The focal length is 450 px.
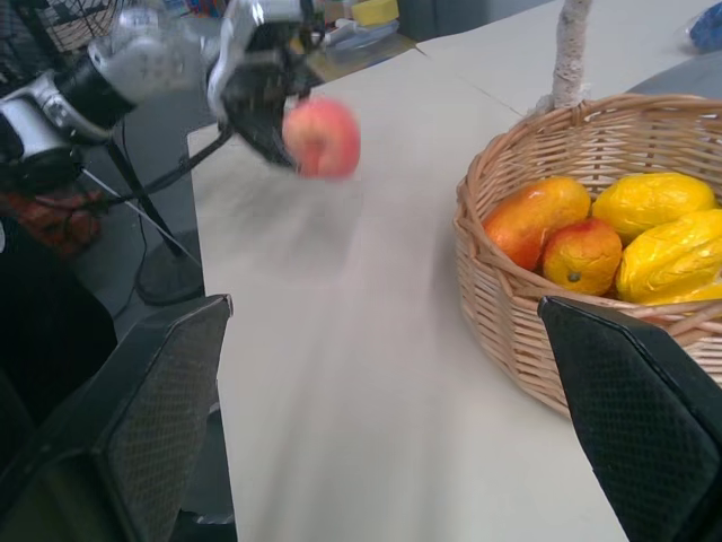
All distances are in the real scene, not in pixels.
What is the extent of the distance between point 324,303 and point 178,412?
0.300 meters

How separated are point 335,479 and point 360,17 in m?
1.193

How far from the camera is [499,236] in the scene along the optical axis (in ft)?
0.984

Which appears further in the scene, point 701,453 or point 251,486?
point 251,486

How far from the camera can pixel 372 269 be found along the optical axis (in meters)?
0.389

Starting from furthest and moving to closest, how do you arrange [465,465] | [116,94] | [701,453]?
1. [116,94]
2. [465,465]
3. [701,453]

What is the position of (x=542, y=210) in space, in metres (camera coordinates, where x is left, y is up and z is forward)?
(-0.132, 0.041, 0.313)

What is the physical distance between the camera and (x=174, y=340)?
0.231ft

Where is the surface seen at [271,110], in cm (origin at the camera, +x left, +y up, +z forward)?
(6.2, 11.9, 33.2)

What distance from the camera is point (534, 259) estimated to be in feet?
1.001

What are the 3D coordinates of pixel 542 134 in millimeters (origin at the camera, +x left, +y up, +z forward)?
(-138, 99, 326)

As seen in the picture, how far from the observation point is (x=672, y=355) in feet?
0.219

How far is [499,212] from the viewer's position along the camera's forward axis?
31.2 cm

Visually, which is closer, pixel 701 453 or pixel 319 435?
pixel 701 453

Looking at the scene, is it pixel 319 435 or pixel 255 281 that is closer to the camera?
pixel 319 435

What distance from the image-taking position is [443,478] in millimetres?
251

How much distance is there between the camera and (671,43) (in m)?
0.573

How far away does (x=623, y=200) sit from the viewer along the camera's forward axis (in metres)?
0.313

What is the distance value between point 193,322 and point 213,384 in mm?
19

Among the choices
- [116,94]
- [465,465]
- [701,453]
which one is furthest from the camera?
[116,94]

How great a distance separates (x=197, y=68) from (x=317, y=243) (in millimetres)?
181

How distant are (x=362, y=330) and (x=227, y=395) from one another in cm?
11.0

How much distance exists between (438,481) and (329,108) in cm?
24.2
